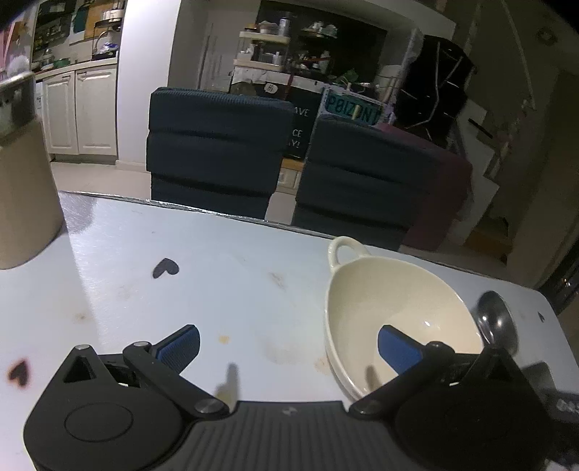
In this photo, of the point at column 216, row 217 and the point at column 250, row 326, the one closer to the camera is the point at column 250, row 326.
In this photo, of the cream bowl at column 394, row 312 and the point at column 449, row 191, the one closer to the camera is the cream bowl at column 394, row 312.
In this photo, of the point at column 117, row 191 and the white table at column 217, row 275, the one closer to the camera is the white table at column 217, row 275.
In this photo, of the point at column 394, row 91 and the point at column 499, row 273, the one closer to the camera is the point at column 394, row 91.
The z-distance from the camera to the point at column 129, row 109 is 1.46 meters.
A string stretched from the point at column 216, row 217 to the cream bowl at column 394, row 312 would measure 0.25 meters.
